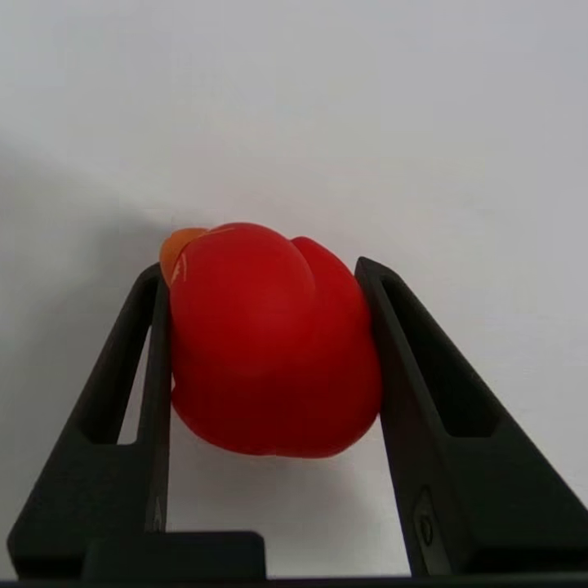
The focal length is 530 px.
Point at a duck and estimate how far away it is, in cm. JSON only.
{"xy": [272, 342], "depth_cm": 9.3}
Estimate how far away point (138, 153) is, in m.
0.155
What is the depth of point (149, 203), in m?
0.152
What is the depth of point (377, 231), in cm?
15.0
